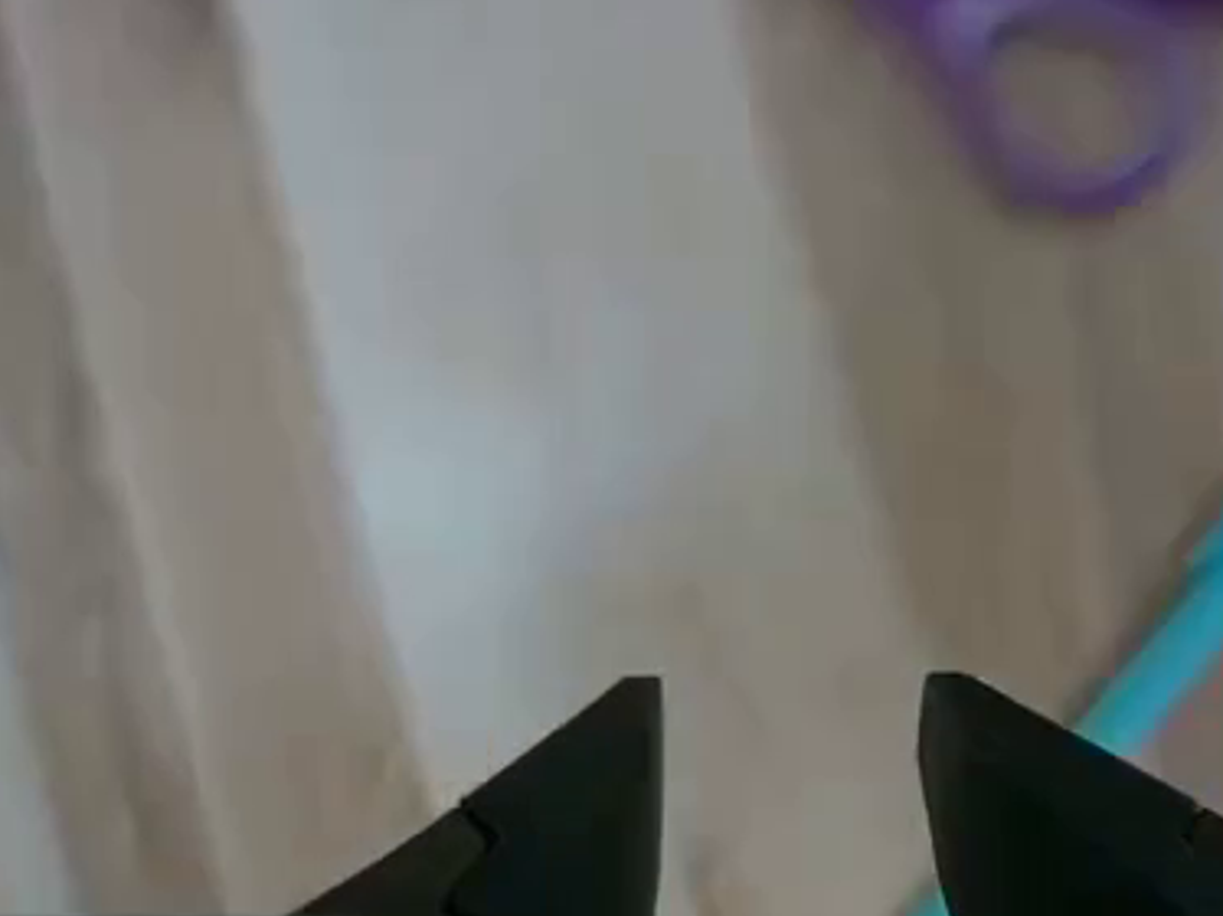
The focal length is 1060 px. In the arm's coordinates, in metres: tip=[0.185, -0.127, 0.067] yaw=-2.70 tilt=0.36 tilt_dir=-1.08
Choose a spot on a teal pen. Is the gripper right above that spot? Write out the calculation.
Teal pen: pixel (1185, 652)
Where the gripper would land: (770, 656)
Offset right in the image ≈ 0.072 m
Offset up in the image ≈ 0.002 m
Image right, in the arm's axes = (cos(yaw), sin(yaw)) = (cos(-2.70), sin(-2.70)) = (-0.904, -0.427)
Image up, in the arm's axes = (-sin(yaw), cos(yaw)) = (0.427, -0.904)
Move = offset right × image right + offset up × image up = 0.072 × (-0.904, -0.427) + 0.002 × (0.427, -0.904) = (-0.064, -0.033) m
Goal = tip + move = (0.185, -0.127) + (-0.064, -0.033) = (0.121, -0.160) m
Distance to move = √((-0.064)² + (-0.033)²) = 0.072 m
Lined up (within 0.02 m)? 0.072 ≥ 0.02, so no
